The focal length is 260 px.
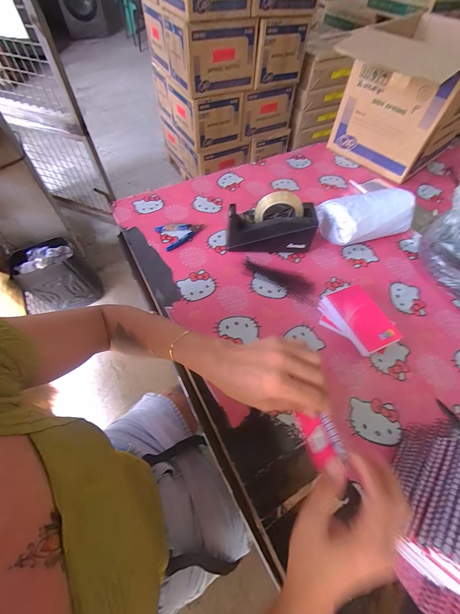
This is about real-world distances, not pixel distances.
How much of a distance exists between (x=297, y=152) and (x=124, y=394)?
1338 mm

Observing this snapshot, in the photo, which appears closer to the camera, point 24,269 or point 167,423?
point 167,423

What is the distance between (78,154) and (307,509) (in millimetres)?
2356

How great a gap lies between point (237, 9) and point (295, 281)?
173.0cm

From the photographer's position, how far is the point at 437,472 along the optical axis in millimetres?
308

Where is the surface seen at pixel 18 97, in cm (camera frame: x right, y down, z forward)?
(-125.4, -124.1, 153.3)

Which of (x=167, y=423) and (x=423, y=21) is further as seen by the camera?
(x=423, y=21)

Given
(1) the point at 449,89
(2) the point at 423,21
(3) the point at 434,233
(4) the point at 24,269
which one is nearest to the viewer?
(3) the point at 434,233

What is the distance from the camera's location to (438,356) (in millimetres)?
502

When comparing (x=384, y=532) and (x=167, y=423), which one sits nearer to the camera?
(x=384, y=532)

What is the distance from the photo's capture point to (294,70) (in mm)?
1755

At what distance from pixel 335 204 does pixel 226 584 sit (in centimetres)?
136.6

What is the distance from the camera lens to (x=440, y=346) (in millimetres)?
514

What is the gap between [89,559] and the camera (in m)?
0.205

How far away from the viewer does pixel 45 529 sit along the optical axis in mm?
195

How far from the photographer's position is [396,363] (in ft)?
1.604

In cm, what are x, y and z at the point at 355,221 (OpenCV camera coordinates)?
(27.7, -18.9, 57.1)

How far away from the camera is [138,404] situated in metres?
0.653

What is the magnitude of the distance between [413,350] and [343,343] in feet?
0.441

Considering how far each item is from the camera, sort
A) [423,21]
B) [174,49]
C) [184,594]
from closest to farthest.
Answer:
[184,594], [423,21], [174,49]

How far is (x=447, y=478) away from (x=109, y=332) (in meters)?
0.457

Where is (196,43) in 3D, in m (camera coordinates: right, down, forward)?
(-0.183, -1.454, 1.426)

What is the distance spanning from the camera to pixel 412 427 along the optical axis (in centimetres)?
41.4
